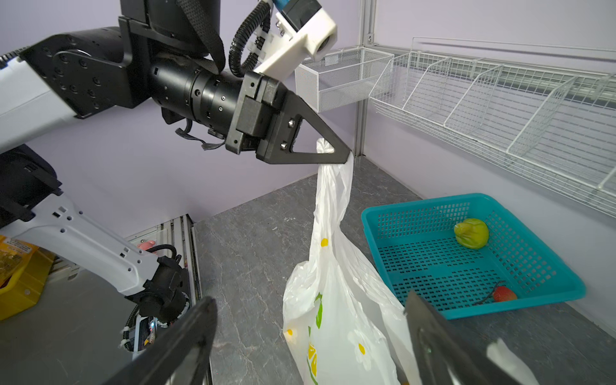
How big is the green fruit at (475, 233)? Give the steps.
Actual size ≈ 7.8 cm
Edge pixels: (455, 233), (488, 233)
Apparent size = 488 − 455 = 33 px
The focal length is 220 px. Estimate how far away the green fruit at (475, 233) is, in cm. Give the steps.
Depth = focal length × actual size / apparent size = 220 × 7.8 / 33 = 52.0 cm
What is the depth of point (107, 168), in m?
0.575
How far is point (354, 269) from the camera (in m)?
0.262
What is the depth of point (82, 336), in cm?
48.1
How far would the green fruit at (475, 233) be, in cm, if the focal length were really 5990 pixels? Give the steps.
Depth = focal length × actual size / apparent size = 5990 × 7.8 / 33 = 1415.8 cm
